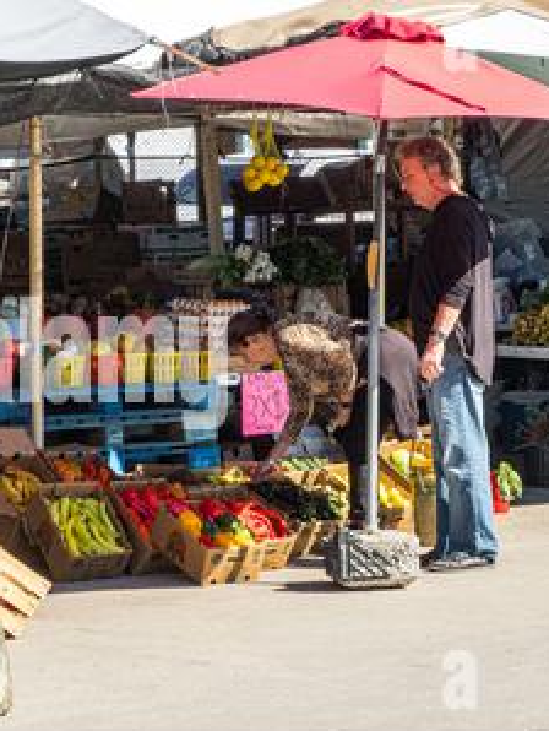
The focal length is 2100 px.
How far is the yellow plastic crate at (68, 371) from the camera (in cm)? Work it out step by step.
Endpoints: (46, 371), (90, 371)
Actual size ≈ 25.9 cm
Apparent size = 90 − 46 = 44 px
Depth = focal length × actual size / apparent size = 2100 × 25.9 / 44 = 1236.1 cm
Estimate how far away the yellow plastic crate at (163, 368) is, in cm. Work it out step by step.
Endpoints: (168, 350), (168, 386)
Actual size ≈ 21.4 cm
Apparent size = 386 − 350 = 36 px
Depth = focal length × actual size / apparent size = 2100 × 21.4 / 36 = 1248.3 cm
